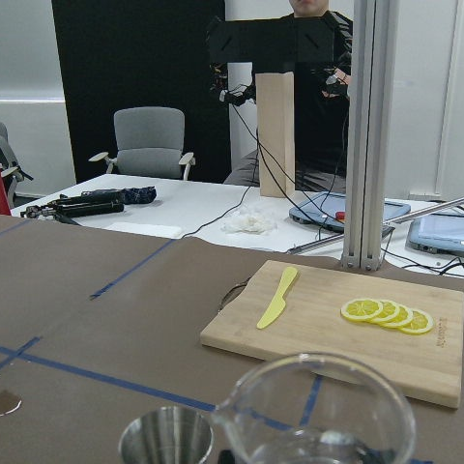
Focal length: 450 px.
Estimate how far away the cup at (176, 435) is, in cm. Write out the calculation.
Physical span: about 4.9 cm
Edges: (122, 435), (213, 435)
Apparent span = 213 - 122 = 91 px
Distance from the camera = focal length * physical span / apparent span = 450 * 4.9 / 91 = 24.2 cm
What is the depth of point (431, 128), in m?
2.451
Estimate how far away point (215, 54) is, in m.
1.388
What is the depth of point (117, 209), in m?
1.390
